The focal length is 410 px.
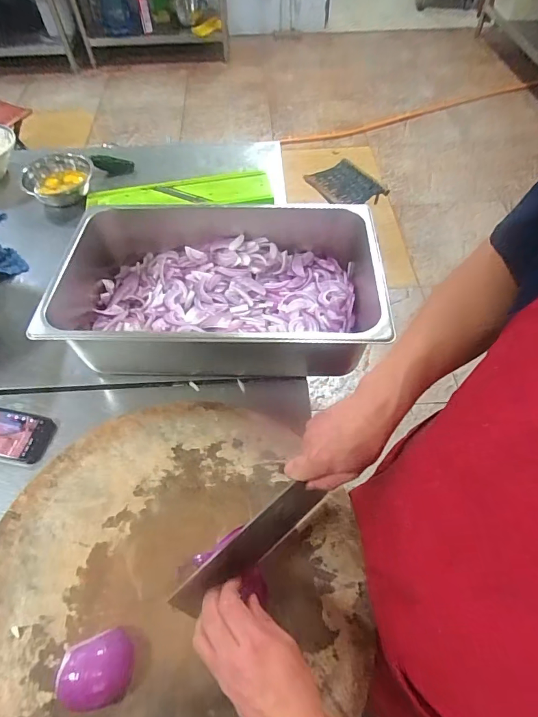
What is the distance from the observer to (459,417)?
12.99 inches

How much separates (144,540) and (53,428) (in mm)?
284

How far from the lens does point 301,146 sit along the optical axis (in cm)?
244.7

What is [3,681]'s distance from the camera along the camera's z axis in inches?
16.94

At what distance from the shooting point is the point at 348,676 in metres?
0.429

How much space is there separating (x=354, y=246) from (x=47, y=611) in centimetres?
74.5

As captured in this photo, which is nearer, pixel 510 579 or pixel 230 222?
pixel 510 579

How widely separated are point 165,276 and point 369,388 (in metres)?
0.507

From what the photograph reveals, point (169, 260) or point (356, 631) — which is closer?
point (356, 631)

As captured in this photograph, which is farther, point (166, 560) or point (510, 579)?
point (166, 560)

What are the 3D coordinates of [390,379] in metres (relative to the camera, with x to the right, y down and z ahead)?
(0.129, 0.022, 0.432)

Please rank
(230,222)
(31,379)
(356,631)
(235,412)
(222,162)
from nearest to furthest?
1. (356,631)
2. (235,412)
3. (31,379)
4. (230,222)
5. (222,162)

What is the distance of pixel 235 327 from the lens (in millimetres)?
704

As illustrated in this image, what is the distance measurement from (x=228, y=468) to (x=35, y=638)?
0.278 meters

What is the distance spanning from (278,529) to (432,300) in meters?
0.328

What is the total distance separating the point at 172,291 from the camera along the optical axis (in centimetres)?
77.7

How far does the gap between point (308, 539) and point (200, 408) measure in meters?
0.233

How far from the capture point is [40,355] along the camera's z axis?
745mm

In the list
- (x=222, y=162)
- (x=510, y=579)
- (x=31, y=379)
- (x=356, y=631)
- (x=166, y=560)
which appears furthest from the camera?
(x=222, y=162)

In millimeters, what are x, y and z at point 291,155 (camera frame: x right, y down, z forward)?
(133, -1212, 2435)

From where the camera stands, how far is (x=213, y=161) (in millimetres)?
1110

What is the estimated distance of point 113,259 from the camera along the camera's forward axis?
85.6cm

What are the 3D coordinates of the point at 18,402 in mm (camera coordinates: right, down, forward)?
(-429, 76, 699)
